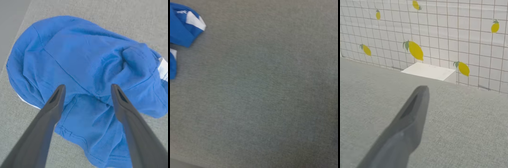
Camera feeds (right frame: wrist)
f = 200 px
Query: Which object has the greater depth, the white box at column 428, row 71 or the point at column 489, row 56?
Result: The white box at column 428, row 71.
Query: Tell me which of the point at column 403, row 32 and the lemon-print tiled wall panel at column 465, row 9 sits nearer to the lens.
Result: The lemon-print tiled wall panel at column 465, row 9.
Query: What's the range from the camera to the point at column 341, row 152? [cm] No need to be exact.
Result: About 23 cm.
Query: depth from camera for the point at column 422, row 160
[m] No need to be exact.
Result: About 0.20 m.
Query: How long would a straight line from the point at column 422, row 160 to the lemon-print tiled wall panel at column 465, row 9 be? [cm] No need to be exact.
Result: About 68 cm.
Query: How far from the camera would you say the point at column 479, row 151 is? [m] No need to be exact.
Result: About 0.21 m.
